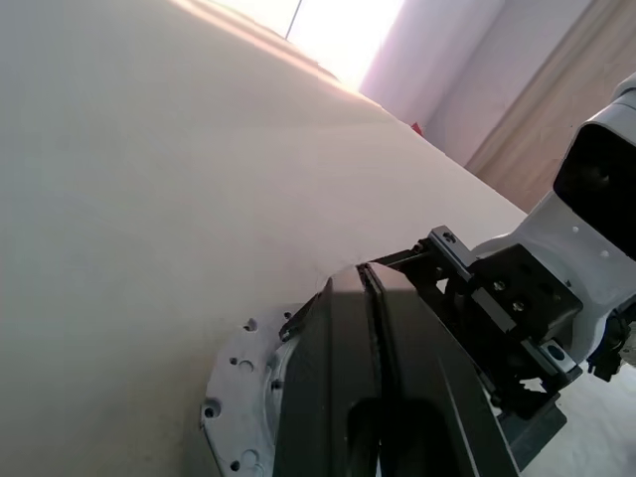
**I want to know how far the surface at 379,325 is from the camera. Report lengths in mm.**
approx. 71 millimeters

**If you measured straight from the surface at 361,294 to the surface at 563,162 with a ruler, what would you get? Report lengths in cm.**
approx. 11.3 centimeters

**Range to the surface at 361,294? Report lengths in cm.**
approx. 7.8 centimeters

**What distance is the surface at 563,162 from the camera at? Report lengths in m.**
approx. 0.144 meters

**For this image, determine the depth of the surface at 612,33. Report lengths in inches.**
approx. 44.5 inches

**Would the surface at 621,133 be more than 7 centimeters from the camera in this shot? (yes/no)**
yes

